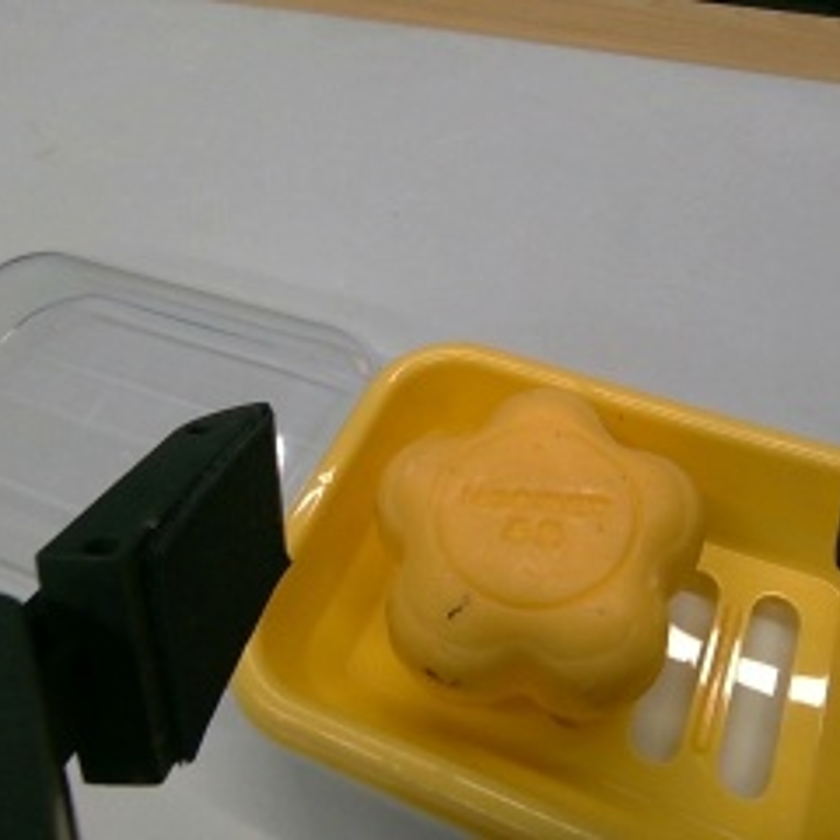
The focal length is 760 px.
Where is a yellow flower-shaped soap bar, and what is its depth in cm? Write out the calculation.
Pixel: (540, 519)
Edges: (479, 697), (581, 399)
Size in pixels = √((581 − 479)² + (697 − 399)²) = 315 px
True size ≈ 6.1 cm
Depth = focal length × true size ÷ size in pixels = 760 × 6.1 ÷ 315 = 14.7 cm
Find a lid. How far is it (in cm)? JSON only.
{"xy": [82, 355], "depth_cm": 23.0}
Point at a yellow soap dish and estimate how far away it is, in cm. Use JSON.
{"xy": [792, 736], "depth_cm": 15.0}
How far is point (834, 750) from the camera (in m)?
0.146
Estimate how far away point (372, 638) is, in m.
0.164
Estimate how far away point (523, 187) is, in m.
0.265
